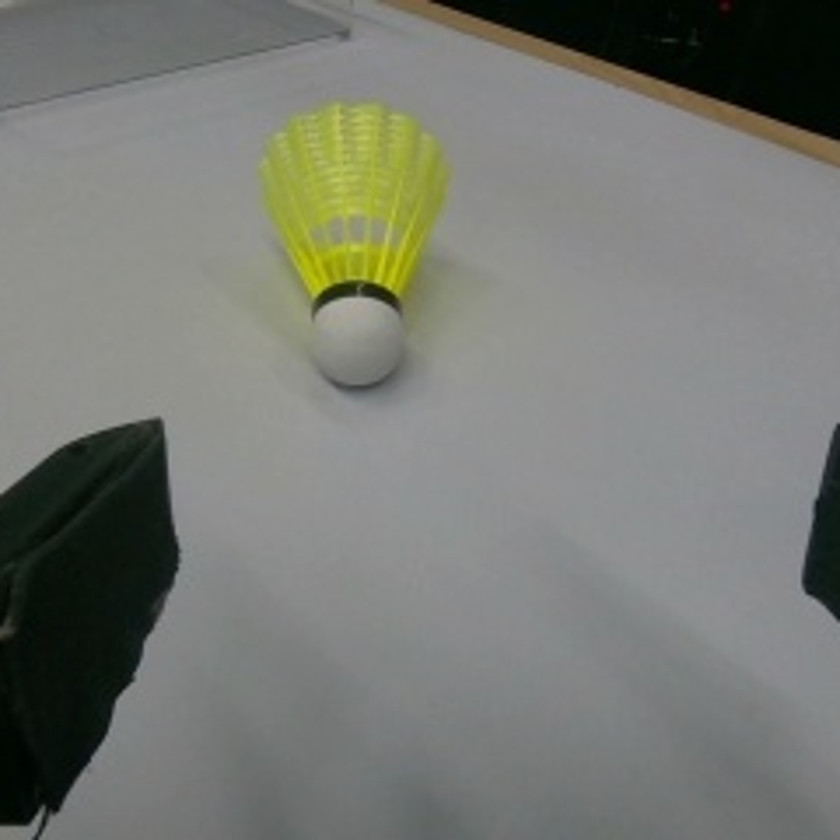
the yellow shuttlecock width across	47 mm
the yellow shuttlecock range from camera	235 mm
